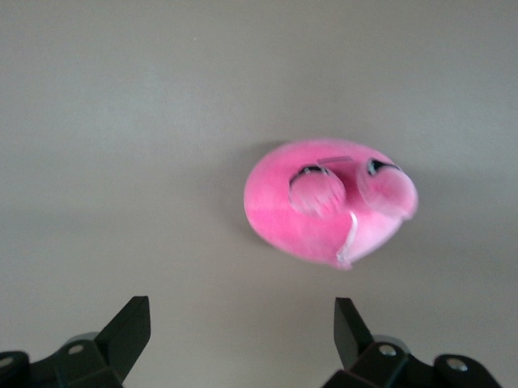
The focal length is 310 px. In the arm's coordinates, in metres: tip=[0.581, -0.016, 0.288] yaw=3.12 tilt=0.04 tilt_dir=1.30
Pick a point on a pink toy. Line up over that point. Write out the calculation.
Pink toy: pixel (326, 200)
Where the gripper would land: (254, 228)
Offset right in the picture ≈ 0.066 m
Offset up in the picture ≈ 0.045 m
Picture right, in the arm's axes = (cos(yaw), sin(yaw)) = (cos(3.12), sin(3.12)) = (-1.000, 0.022)
Picture up, in the arm's axes = (-sin(yaw), cos(yaw)) = (-0.022, -1.000)
Move = offset right × picture right + offset up × picture up = 0.066 × (-1.000, 0.022) + 0.045 × (-0.022, -1.000) = (-0.067, -0.044) m
New position = tip + move = (0.581, -0.016) + (-0.067, -0.044) = (0.514, -0.060) m
Length of the move = √((-0.067)² + (-0.044)²) = 0.080 m
Lined up before the move (within 0.02 m)? 0.080 ≥ 0.02, so no
